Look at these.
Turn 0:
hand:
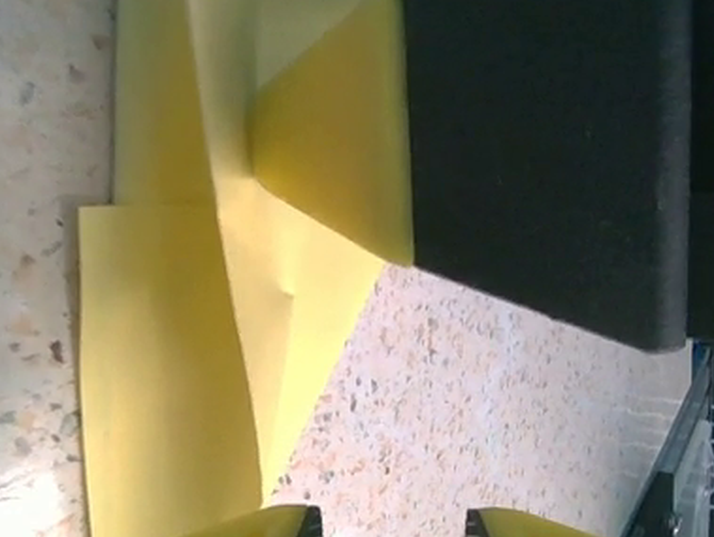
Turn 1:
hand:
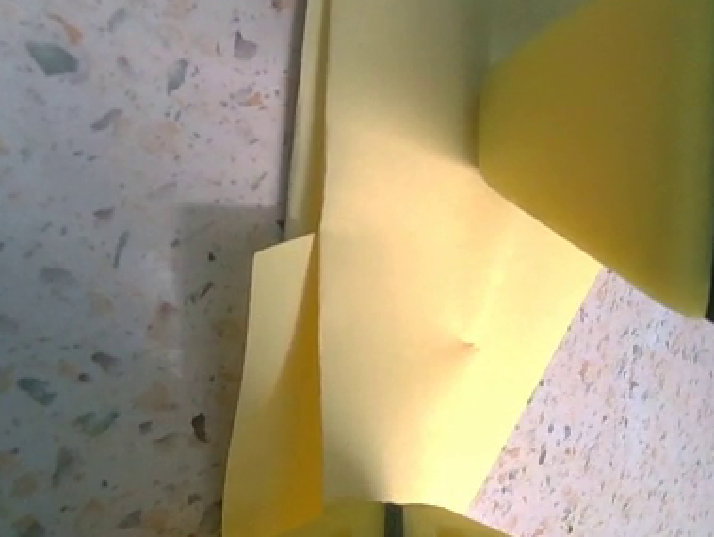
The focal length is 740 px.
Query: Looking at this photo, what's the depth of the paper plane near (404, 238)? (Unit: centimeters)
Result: 10.1
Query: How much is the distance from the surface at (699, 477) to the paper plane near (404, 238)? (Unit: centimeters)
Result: 17.6
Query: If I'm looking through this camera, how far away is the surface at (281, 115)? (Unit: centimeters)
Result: 8.6
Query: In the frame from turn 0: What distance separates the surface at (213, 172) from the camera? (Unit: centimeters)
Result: 12.3
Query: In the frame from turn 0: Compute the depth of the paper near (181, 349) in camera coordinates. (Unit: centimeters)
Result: 13.1
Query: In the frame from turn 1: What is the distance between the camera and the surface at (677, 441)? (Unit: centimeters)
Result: 20.6
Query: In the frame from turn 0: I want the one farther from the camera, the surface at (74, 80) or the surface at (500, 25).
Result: surface at (74, 80)
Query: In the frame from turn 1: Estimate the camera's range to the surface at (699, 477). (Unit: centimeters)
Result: 22.7
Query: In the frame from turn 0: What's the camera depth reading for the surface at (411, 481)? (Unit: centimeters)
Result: 21.2
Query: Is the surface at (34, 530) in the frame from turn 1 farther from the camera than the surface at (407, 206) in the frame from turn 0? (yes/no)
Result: no
